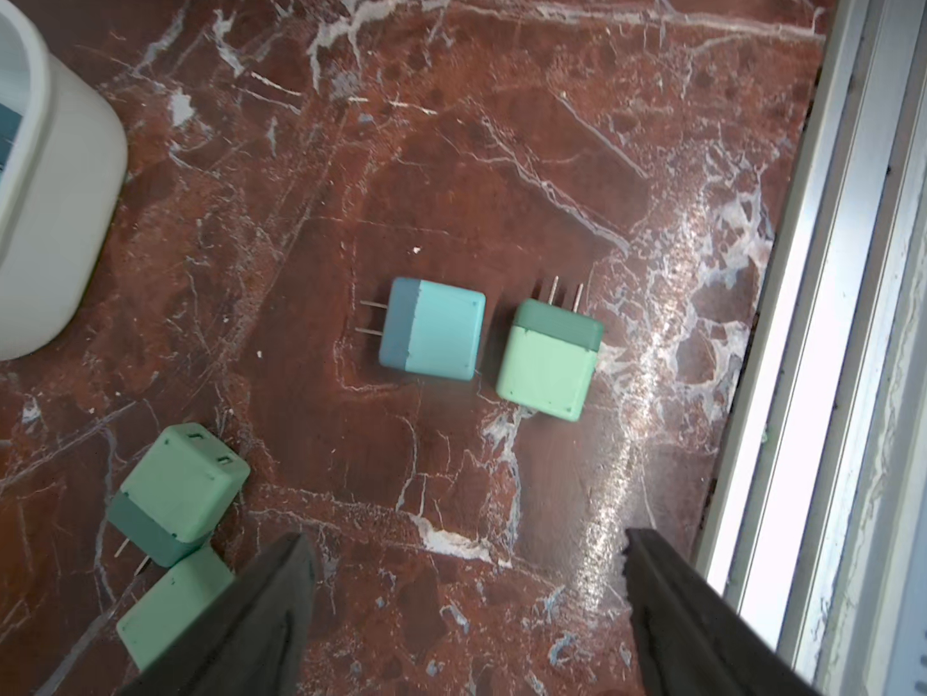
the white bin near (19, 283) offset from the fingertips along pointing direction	11.3 cm
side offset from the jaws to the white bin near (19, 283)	left: 19.9 cm
